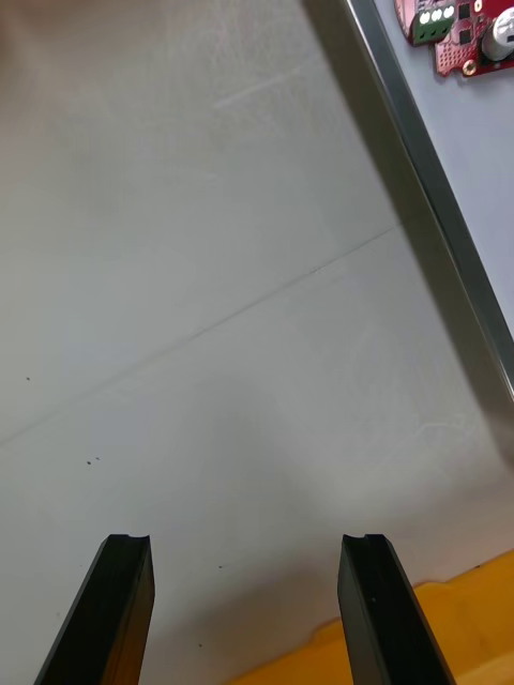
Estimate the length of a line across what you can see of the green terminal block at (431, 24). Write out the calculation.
Actual span ≈ 1.8 cm
Edge pixels: (413, 24), (452, 24)
Span in pixels = 452 − 413 = 39 px
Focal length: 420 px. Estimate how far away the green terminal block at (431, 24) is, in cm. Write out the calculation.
Distance = focal length × actual span ÷ span in pixels = 420 × 1.8 ÷ 39 = 19.4 cm
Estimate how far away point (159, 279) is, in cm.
22.4
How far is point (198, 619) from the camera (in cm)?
27.9
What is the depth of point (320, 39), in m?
0.20
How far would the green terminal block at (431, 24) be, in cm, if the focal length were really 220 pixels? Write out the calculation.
Distance = focal length × actual span ÷ span in pixels = 220 × 1.8 ÷ 39 = 10.2 cm
